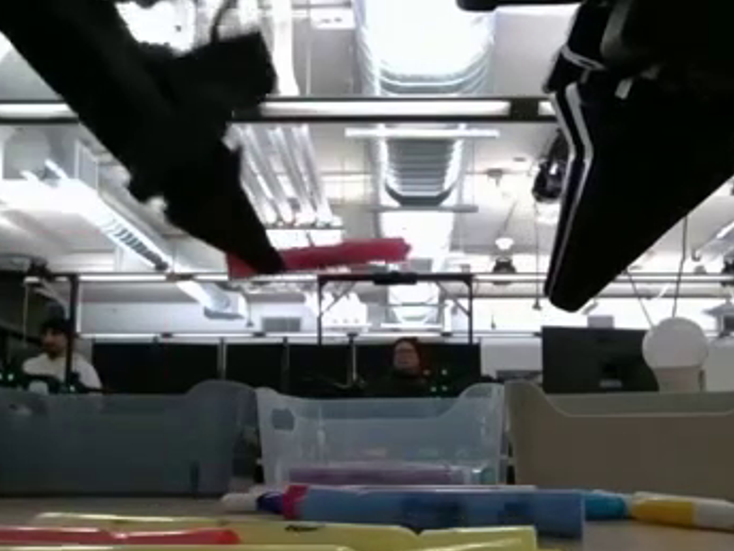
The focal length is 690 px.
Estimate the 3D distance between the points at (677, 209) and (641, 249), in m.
0.017
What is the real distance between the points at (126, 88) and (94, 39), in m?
0.029
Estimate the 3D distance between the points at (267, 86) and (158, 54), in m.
0.069
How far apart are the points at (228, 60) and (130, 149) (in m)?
0.105
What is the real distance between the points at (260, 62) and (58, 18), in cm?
10.8
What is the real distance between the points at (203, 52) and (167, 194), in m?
0.090
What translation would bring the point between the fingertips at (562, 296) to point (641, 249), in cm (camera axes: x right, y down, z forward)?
2.1, -1.3, -2.5
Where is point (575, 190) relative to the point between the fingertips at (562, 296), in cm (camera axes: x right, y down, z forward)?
0.4, -3.9, -0.2
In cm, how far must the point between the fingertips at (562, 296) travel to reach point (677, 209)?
5.2
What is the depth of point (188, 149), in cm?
34.0
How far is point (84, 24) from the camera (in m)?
0.376
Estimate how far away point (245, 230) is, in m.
0.426
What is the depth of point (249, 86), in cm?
42.0
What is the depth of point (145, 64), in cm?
39.2
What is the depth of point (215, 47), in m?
0.401
